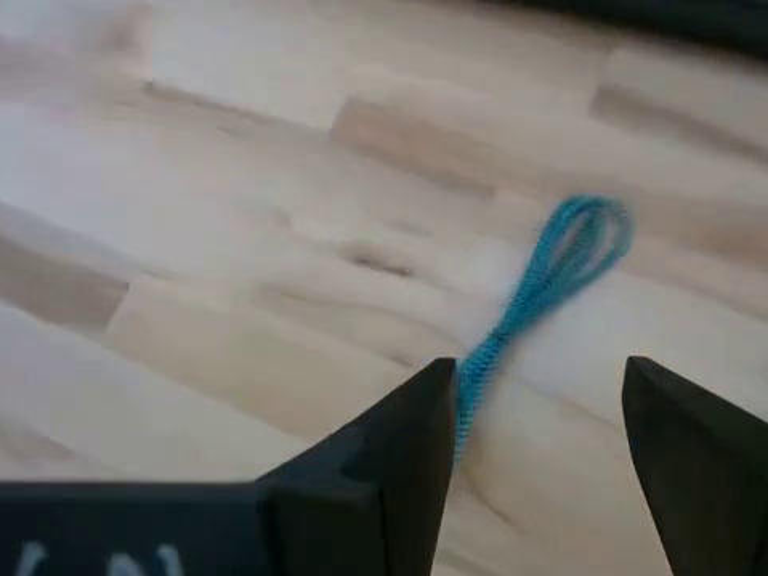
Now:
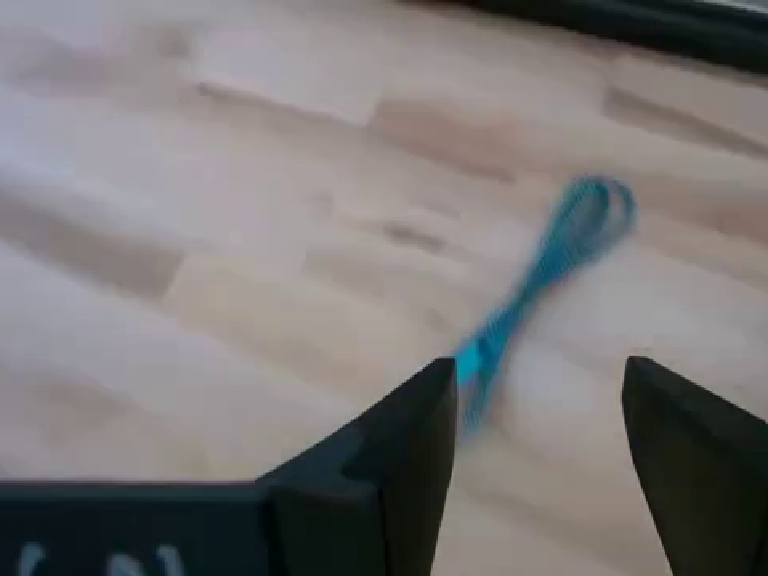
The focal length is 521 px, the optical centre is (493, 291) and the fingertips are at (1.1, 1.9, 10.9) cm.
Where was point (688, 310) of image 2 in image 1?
[686, 348]
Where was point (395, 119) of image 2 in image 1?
[363, 124]
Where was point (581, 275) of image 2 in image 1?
[568, 306]
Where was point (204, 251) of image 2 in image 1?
[148, 274]
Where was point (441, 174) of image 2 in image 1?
[413, 188]
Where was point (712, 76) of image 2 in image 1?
[720, 69]
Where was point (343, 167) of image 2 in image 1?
[304, 180]
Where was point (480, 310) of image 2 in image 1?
[455, 347]
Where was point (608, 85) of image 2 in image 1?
[600, 81]
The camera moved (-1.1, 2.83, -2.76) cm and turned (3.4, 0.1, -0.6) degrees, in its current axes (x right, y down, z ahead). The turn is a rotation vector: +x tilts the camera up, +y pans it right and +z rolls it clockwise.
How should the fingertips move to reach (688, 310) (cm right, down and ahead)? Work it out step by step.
In image 1: (686, 348)
Lens distortion: small
Without the rotation = (686, 348) rotated by (-3.4, -0.1, 0.6) degrees = (686, 382)
Disparity in y = 382 − 310 = 72 px
Pixels from centre = 382 − 291 = 91 px
Depth = (focal length × move down − pixels from centre × move ahead) / disparity = (521 × 2.83 − 91 × (-2.76)) / 72 = (1474.43 − (-251.16)) / 72 = 1725.59 / 72 = 24.0 cm
Right of the camera = (x − centre x) × depth / focal length = (688 − 493) × 24.0 / 521 = 9.0 cm
Down from the camera = (y − centre y) × depth / focal length = (310 − 291) × 24.0 / 521 = 0.9 cm
Offset = (right, down, depth) − fingertips = (9.0, 0.9, 24.0) − (1.1, 1.9, 10.9) = (7.9, -1.0, 13.1) cm
Between the fingers? no
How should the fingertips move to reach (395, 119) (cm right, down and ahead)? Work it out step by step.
In image 1: (363, 124)
Lens distortion: small
Without the rotation = (363, 124) rotated by (-3.4, -0.1, 0.6) degrees = (366, 156)
Disparity in y = 156 − 119 = 37 px
Pixels from centre = 156 − 291 = -135 px
Depth = (focal length × move down − pixels from centre × move ahead) / disparity = (521 × 2.83 − (-135) × (-2.76)) / 37 = (1474.43 − 372.6) / 37 = 1101.83 / 37 = 29.8 cm
Right of the camera = (x − centre x) × depth / focal length = (395 − 493) × 29.8 / 521 = -5.6 cm
Down from the camera = (y − centre y) × depth / focal length = (119 − 291) × 29.8 / 521 = -9.8 cm
Offset = (right, down, depth) − fingertips = (-5.6, -9.8, 29.8) − (1.1, 1.9, 10.9) = (-6.7, -11.7, 18.9) cm
Between the fingers? no
